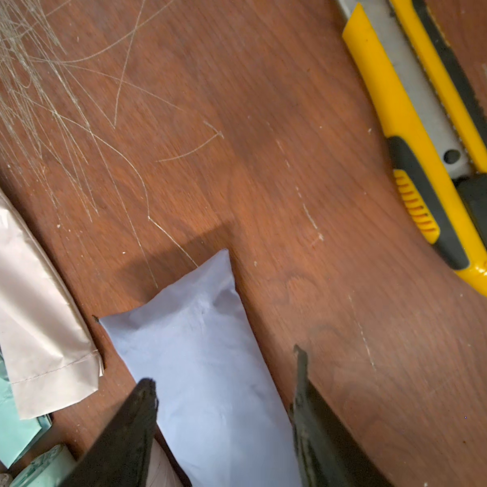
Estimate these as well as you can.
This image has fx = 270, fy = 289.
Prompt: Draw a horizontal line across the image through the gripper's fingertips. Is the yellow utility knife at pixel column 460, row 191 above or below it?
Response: Above.

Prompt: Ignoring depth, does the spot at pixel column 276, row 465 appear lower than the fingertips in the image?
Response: Yes.

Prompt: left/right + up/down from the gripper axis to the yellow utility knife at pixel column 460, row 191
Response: Right 92 mm, up 55 mm.

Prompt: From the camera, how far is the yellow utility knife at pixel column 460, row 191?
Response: 110 mm.

